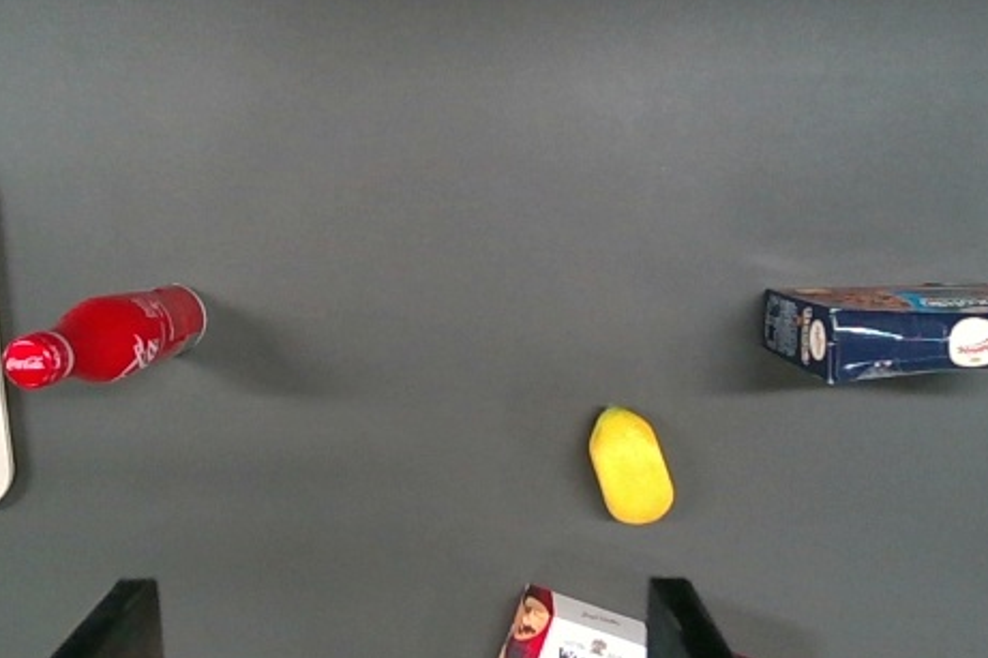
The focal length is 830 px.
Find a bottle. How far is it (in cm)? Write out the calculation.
Pixel: (110, 335)
Opposite edges: (95, 299), (115, 380)
Size in the image = sqrt((115 - 95)^2 + (380 - 299)^2) = 83 px
Physical size: about 5.1 cm
Distance from the camera = focal length * physical size / size in the image = 830 * 5.1 / 83 = 51.0 cm
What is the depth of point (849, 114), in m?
0.57
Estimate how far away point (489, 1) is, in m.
0.58
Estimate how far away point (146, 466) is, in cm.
62.8
